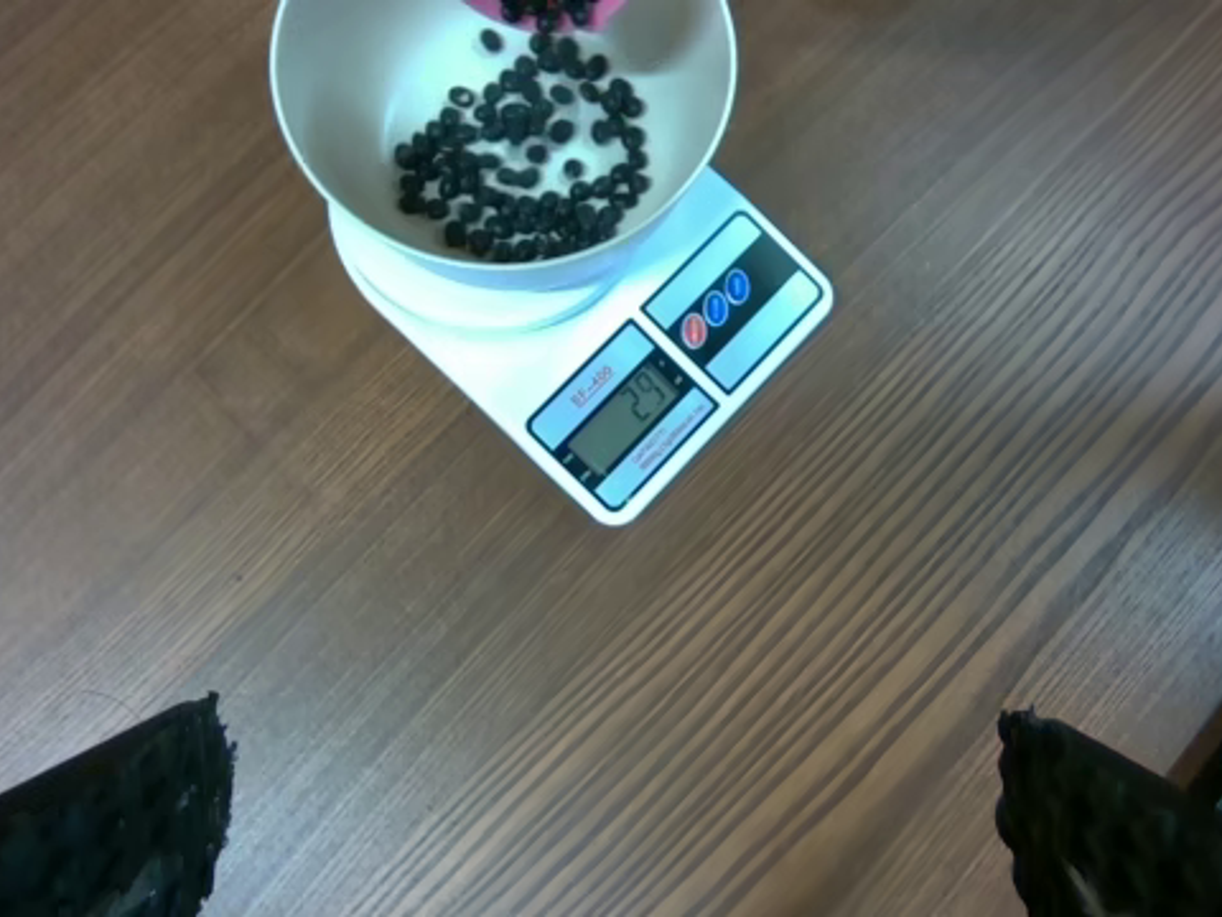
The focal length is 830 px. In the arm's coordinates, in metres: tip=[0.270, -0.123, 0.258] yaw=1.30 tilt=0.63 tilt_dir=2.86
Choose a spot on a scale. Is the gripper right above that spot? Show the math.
Scale: pixel (614, 368)
Going straight down, the gripper lands at: (622, 645)
Offset right in the image ~ -0.004 m
Offset up in the image ~ 0.118 m
Image right, in the arm's axes = (cos(yaw), sin(yaw)) = (cos(1.30), sin(1.30)) = (0.267, 0.964)
Image up, in the arm's axes = (-sin(yaw), cos(yaw)) = (-0.964, 0.267)
Move = offset right * image right + offset up * image up = -0.004 * (0.267, 0.964) + 0.118 * (-0.964, 0.267) = (-0.115, 0.028) m
Goal = tip + move = (0.270, -0.123) + (-0.115, 0.028) = (0.155, -0.095) m
Distance to move = sqrt((-0.115)**2 + 0.028**2) = 0.118 m
Lined up (within 0.02 m)? 0.118 >= 0.02, so no
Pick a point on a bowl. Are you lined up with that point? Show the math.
Bowl: pixel (370, 59)
Going straight down, the gripper lands at: (622, 645)
Offset right in the image ~ -0.105 m
Offset up in the image ~ 0.237 m
Image right, in the arm's axes = (cos(yaw), sin(yaw)) = (cos(1.30), sin(1.30)) = (0.267, 0.964)
Image up, in the arm's axes = (-sin(yaw), cos(yaw)) = (-0.964, 0.267)
Move = offset right * image right + offset up * image up = -0.105 * (0.267, 0.964) + 0.237 * (-0.964, 0.267) = (-0.257, -0.038) m
Goal = tip + move = (0.270, -0.123) + (-0.257, -0.038) = (0.013, -0.161) m
Distance to move = sqrt((-0.257)**2 + (-0.038)**2) = 0.260 m
Lined up (within 0.02 m)? 0.260 >= 0.02, so no
